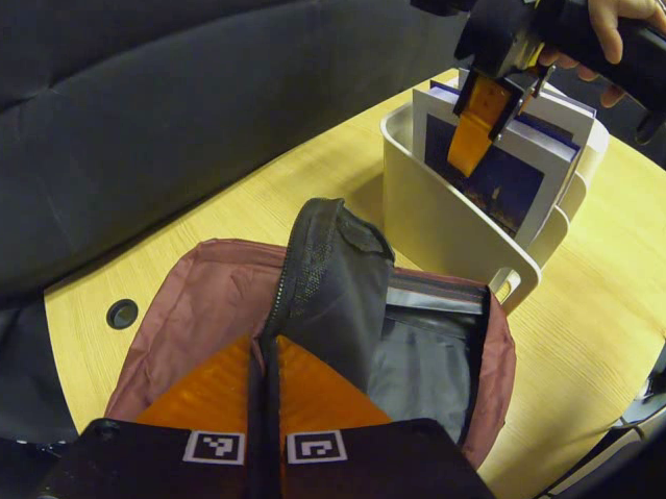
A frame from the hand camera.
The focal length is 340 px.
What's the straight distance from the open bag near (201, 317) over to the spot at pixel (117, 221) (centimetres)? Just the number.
20.7
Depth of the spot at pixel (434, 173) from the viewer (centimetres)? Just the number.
30.6
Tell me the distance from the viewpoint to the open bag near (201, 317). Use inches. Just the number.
12.2
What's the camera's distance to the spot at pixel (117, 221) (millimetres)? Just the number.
375
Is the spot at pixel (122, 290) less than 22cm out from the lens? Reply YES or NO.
NO
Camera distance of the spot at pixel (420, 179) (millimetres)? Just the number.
327
